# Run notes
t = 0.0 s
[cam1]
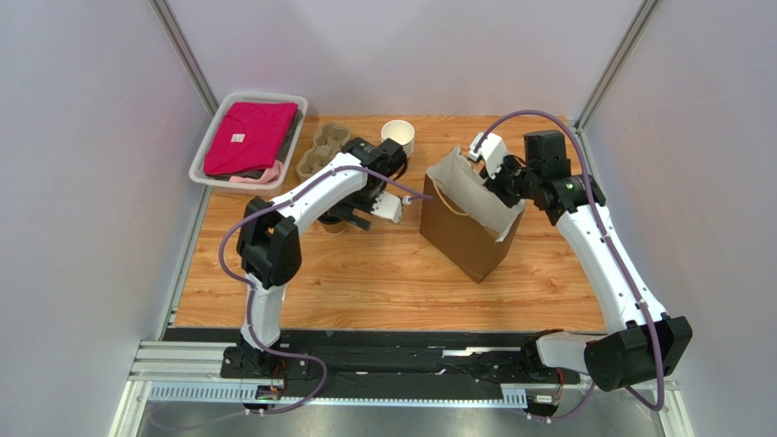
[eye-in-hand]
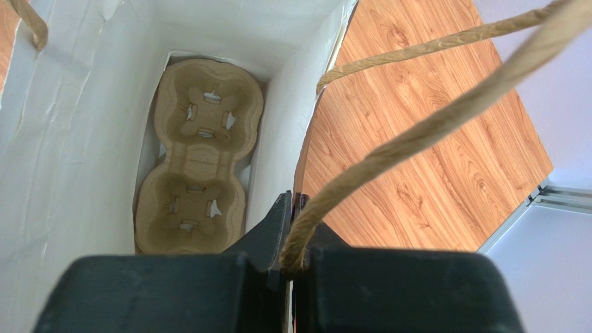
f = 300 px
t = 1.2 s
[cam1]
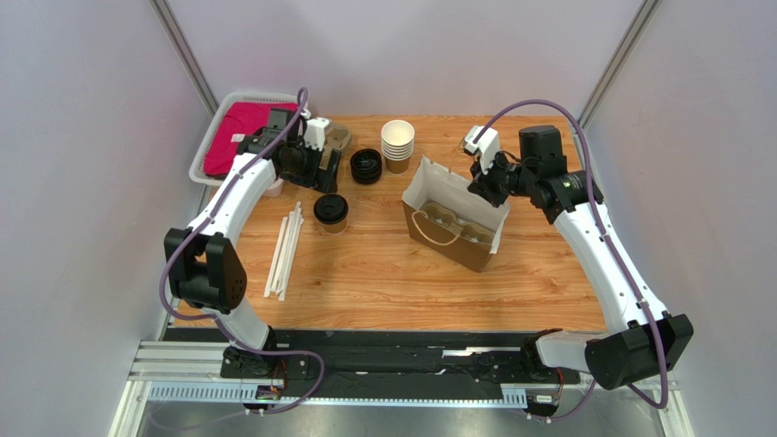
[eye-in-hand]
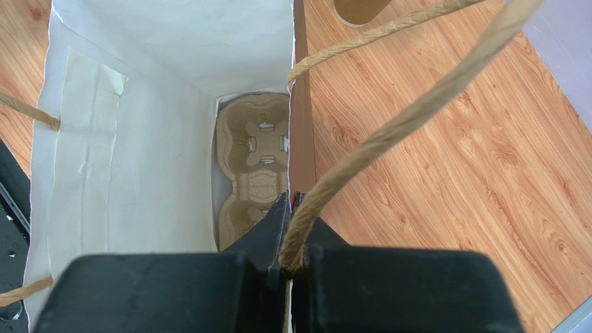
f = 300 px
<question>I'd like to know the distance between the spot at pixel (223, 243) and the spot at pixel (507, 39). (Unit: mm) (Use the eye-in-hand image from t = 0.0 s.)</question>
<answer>519mm.</answer>
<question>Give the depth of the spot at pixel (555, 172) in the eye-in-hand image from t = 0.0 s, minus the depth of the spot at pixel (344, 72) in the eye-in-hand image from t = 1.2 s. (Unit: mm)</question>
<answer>119mm.</answer>
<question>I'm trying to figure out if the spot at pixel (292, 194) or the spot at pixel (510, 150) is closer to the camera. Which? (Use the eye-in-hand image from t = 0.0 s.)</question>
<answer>The spot at pixel (292, 194).</answer>
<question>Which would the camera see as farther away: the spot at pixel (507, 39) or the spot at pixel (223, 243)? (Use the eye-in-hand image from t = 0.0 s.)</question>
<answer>The spot at pixel (507, 39).</answer>
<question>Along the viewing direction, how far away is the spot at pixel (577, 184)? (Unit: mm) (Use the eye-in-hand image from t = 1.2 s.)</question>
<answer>457mm.</answer>
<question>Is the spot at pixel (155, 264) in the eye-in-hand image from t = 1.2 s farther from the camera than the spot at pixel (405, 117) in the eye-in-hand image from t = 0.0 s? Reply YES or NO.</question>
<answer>NO.</answer>
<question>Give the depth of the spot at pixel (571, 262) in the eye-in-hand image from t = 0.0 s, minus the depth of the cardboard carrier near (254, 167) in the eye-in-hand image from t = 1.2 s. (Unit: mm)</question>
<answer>77mm.</answer>
